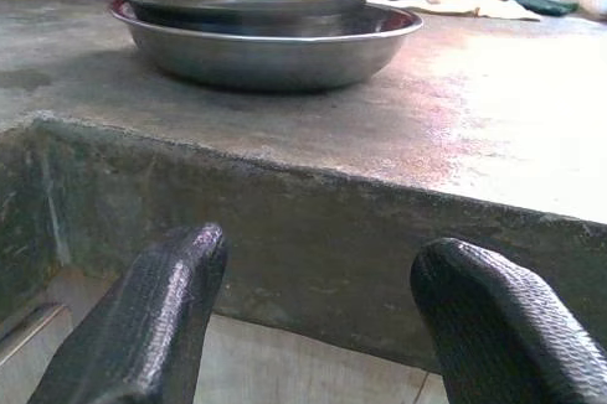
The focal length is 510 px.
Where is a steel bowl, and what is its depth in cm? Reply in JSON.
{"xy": [333, 51], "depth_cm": 22.1}
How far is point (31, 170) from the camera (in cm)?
20.2
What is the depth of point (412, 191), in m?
0.163
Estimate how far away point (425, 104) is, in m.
0.242
